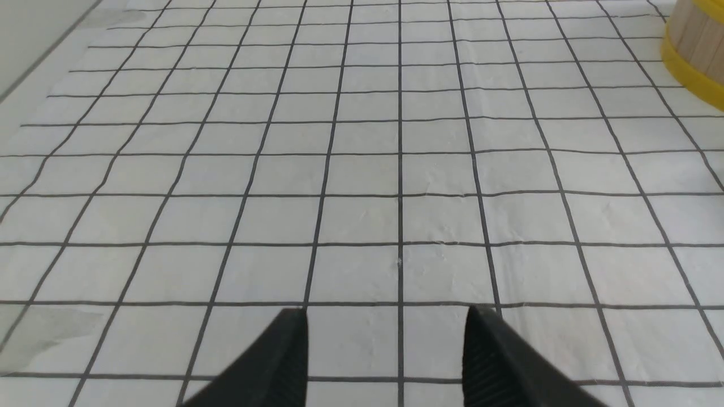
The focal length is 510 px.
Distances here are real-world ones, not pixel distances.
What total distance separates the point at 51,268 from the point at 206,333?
0.364 ft

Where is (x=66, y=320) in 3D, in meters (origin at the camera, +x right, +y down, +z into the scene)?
(-0.157, 0.058, 0.269)

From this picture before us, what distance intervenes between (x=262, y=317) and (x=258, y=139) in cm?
15.8

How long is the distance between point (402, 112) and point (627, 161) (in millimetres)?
161

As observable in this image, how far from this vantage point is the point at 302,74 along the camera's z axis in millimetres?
442

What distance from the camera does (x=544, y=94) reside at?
40.4 cm

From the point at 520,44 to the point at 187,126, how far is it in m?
0.298

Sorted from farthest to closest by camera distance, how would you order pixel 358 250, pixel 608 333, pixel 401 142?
pixel 401 142
pixel 358 250
pixel 608 333

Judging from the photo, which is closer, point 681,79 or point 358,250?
point 358,250

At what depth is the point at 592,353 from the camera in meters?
0.242

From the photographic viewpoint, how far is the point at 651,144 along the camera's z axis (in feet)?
1.153

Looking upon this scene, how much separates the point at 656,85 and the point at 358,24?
272 millimetres

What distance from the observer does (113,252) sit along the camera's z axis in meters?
0.302

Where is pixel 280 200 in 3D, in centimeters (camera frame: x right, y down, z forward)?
(-5.5, -0.6, 32.8)

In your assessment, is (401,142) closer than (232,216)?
No

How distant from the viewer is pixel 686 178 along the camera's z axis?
0.326 meters

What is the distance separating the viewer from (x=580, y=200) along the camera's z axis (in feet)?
1.037

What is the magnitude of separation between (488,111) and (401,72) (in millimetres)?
91

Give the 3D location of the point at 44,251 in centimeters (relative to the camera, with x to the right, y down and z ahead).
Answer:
(-19.1, 2.5, 30.6)

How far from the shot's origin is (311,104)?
408 millimetres

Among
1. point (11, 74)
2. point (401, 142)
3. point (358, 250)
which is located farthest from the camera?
point (11, 74)

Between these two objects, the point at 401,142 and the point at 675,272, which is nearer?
the point at 675,272

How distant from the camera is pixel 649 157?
342mm
